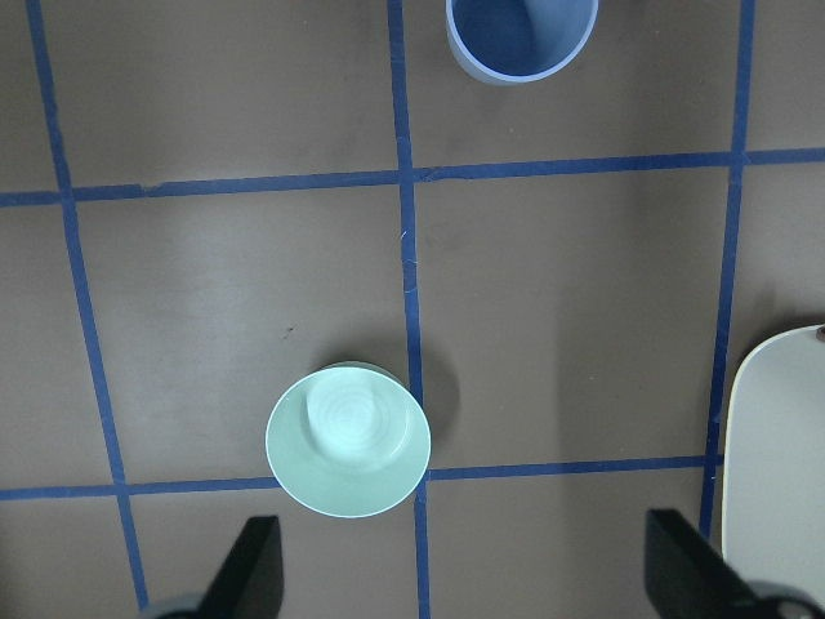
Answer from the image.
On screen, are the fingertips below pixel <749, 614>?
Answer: No.
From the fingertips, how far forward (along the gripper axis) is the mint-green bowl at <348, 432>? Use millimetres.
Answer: Along the tool axis, the mint-green bowl at <348, 432> sits beyond the tool tip by 308 millimetres.
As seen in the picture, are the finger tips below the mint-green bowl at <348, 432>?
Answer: Yes.
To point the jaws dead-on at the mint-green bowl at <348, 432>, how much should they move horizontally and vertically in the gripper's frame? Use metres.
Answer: Aligning the claw with the mint-green bowl at <348, 432> in gripper coordinates takes 0.066 metres to the left and 0.074 metres down.
